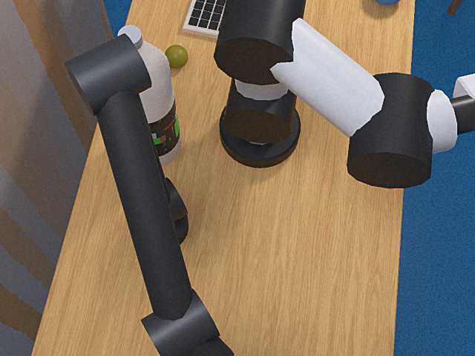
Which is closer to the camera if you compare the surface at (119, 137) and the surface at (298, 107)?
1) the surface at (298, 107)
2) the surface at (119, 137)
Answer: 2
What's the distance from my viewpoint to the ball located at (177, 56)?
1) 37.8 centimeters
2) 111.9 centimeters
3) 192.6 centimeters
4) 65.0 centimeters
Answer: 2
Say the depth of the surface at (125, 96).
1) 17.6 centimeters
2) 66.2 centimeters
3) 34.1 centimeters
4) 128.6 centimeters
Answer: 2
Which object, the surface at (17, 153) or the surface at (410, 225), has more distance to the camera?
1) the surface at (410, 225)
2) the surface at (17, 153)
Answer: 1
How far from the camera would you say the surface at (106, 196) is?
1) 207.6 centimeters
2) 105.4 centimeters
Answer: 2
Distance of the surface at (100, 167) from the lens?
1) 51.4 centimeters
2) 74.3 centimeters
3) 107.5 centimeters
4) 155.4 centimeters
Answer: 3
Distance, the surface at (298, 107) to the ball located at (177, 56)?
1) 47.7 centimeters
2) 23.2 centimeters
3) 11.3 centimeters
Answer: 2
